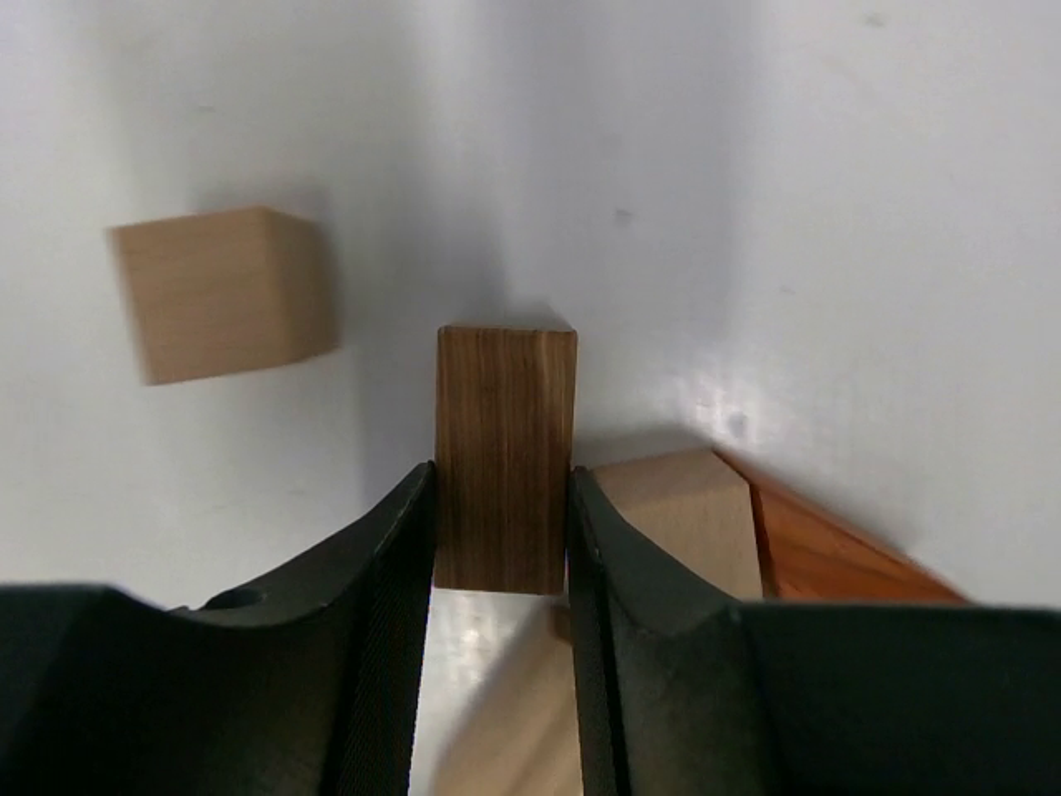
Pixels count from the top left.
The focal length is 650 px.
(1) After applying np.flipud to the image, which would appear lower, the brown block at (506, 380) or the tan block at (687, 501)? Return JSON.
Solution: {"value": "the brown block"}
(2) If someone meant to list the tan block at (687, 501) and the brown block at (506, 380) from right to left but mistakenly went left to right, which would they name first, the brown block at (506, 380) or the tan block at (687, 501)? Return JSON.
Solution: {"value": "the brown block"}
(3) Suppose the image is a map with north at the bottom. Is the brown block at (506, 380) north of the tan block at (687, 501)? Return JSON.
Solution: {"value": "no"}
(4) A horizontal scan of the image sees the tan block at (687, 501) before the brown block at (506, 380). At which edge, left or right, does the scan finish? Return JSON.
Solution: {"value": "left"}
